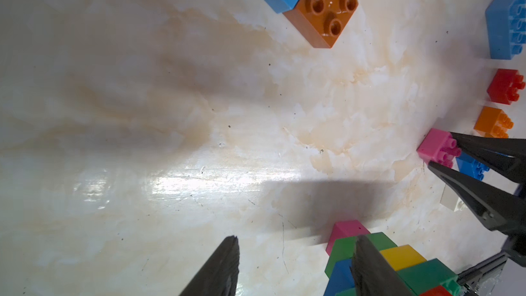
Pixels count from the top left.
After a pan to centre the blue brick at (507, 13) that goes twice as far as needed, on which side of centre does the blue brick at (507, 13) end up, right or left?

left

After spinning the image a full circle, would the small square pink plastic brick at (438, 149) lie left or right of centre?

right

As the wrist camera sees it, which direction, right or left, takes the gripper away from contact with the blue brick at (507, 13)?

left

